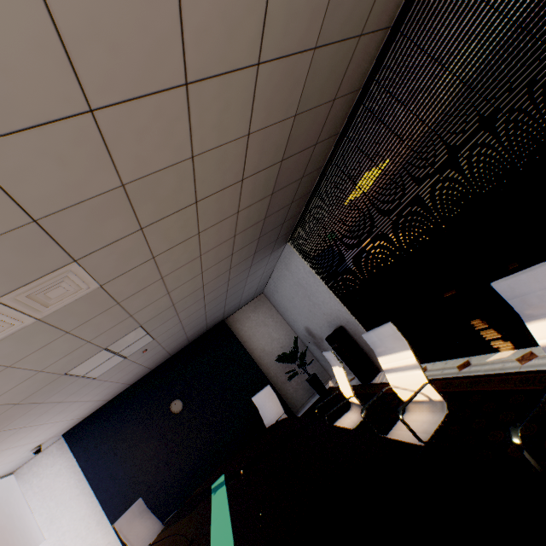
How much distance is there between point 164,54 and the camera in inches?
50.4

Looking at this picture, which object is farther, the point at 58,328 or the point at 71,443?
the point at 71,443

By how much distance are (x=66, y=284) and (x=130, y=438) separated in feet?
17.3

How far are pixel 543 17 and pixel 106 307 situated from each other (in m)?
3.97

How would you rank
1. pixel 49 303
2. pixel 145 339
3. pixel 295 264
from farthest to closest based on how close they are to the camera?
1. pixel 295 264
2. pixel 145 339
3. pixel 49 303

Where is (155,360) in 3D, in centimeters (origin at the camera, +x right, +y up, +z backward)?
(-252, -188, -586)

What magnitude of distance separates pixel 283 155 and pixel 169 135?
1.32 m

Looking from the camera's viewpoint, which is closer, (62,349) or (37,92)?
(37,92)

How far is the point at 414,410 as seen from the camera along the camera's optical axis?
2395 millimetres

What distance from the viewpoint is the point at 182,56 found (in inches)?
52.8

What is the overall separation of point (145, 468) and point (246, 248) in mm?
5189

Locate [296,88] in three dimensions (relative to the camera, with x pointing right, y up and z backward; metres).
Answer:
(0.18, 1.39, -2.06)

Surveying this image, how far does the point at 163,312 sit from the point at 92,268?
189 centimetres

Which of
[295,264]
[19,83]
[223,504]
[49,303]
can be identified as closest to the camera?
[19,83]

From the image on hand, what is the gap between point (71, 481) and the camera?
5.49 metres

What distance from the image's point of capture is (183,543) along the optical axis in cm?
268

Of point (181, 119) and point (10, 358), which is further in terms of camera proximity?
point (10, 358)

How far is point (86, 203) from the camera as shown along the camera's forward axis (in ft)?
5.39

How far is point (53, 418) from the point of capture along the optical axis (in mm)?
4406

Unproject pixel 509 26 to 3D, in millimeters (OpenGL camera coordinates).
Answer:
(1535, 1596, -1771)

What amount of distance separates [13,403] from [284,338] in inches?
217

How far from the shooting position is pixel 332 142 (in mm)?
3174

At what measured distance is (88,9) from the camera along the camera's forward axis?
3.27 feet
